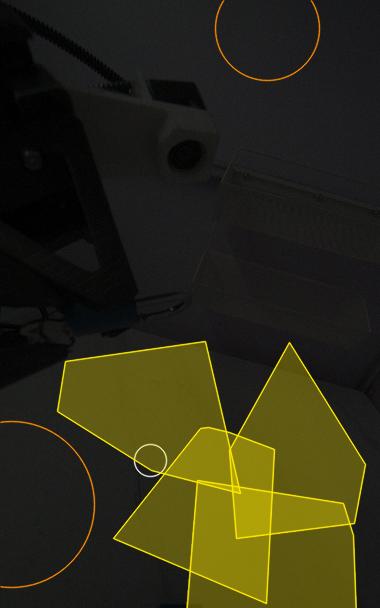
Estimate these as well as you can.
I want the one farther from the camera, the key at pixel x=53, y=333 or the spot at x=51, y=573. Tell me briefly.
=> the spot at x=51, y=573
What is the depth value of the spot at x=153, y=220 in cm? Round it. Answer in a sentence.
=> The camera is 60 cm from the spot at x=153, y=220.
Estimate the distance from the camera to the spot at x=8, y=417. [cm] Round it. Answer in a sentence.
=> It's about 34 cm away.
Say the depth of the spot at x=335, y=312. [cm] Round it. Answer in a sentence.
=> It's about 57 cm away.
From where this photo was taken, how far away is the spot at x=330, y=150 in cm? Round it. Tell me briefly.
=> Roughly 51 cm.
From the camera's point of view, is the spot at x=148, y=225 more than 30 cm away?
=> yes
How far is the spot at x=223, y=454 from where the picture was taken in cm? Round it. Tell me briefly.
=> Looks like 36 cm.
